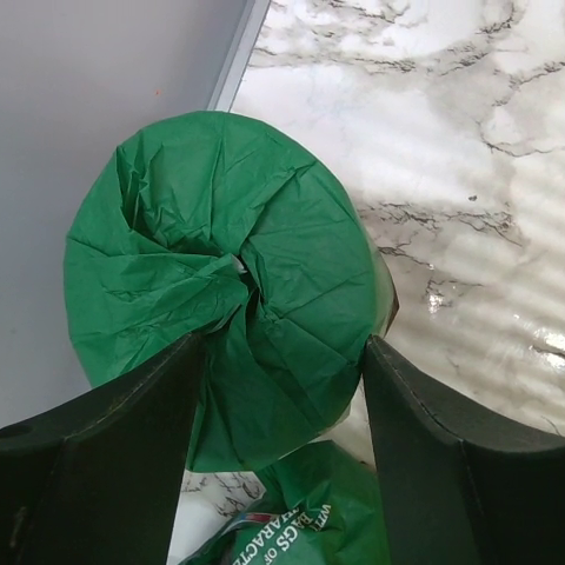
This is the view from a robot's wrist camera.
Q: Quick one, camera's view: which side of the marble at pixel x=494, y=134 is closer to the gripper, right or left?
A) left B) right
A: A
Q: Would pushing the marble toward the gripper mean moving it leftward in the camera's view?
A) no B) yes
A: B
